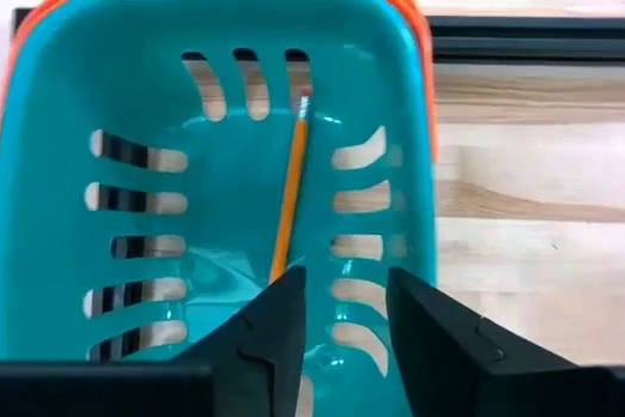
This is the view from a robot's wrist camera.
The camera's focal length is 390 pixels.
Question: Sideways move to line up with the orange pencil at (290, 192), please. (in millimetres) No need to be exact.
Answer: It's 27 mm to the left.

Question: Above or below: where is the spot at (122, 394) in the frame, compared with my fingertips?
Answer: The spot at (122, 394) appears below the fingertips in the frame.

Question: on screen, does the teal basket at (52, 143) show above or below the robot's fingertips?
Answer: The teal basket at (52, 143) appears above the robot's fingertips in the image.

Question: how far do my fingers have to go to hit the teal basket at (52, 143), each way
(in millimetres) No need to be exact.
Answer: 122 mm to the left, 30 mm up and 66 mm forward in the gripper frame.

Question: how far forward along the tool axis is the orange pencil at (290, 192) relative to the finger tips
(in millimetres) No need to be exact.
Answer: Roughly 132 mm.

